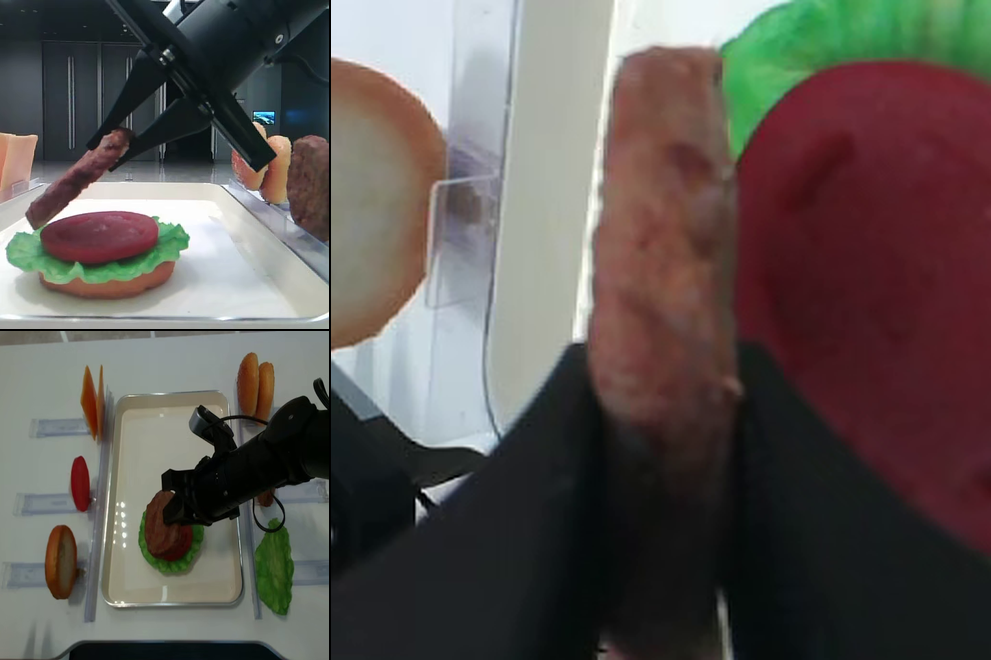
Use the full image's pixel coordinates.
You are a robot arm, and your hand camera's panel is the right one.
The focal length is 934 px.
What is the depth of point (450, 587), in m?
0.07
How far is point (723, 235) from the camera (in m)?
0.10
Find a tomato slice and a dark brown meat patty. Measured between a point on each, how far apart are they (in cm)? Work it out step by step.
Tomato slice: pixel (930, 302), depth ≈ 15.2 cm
Dark brown meat patty: pixel (661, 264), depth ≈ 9.9 cm
Gap in the image plane ≈ 4.4 cm
Depth gap = 15.2 - 9.9 = 5.3 cm
Total distance = √(gap in the image plane² + depth gap²) = √(4.4² + 5.3²) = 6.9 cm
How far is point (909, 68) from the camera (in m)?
0.15
